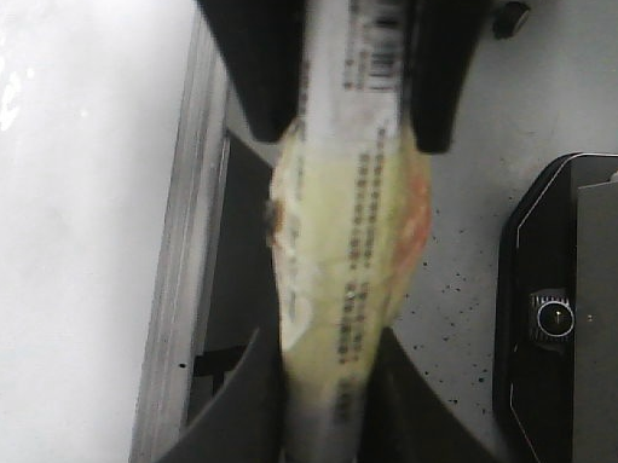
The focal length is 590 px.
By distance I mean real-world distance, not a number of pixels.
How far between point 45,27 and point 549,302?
2.441ft

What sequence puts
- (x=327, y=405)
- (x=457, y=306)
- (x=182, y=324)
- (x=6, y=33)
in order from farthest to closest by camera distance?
(x=457, y=306) > (x=182, y=324) > (x=6, y=33) > (x=327, y=405)

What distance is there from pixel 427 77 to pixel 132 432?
8.08 inches

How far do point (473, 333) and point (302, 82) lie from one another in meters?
0.97

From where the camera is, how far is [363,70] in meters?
0.08

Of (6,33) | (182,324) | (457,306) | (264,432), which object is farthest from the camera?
(457,306)

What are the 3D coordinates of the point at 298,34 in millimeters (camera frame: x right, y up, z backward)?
(-2, 28, -84)

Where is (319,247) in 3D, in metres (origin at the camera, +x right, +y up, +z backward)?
(0.002, -0.002, -0.090)

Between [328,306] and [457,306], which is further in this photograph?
[457,306]

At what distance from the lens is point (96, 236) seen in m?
0.23

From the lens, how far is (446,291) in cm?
102.1

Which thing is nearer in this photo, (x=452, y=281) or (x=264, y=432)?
(x=264, y=432)

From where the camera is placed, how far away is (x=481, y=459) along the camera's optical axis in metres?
0.07

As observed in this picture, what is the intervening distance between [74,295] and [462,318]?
33.93 inches

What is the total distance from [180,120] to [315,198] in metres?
0.18

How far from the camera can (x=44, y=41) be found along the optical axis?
224 millimetres

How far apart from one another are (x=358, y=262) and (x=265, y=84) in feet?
0.10

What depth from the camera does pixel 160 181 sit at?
0.815ft

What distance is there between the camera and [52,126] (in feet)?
0.74

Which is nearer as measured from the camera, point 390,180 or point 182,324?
point 390,180

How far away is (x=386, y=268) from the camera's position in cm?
9.4

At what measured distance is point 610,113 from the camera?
1.02 meters

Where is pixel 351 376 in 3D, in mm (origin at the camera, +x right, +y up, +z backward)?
(7, -24, -99)
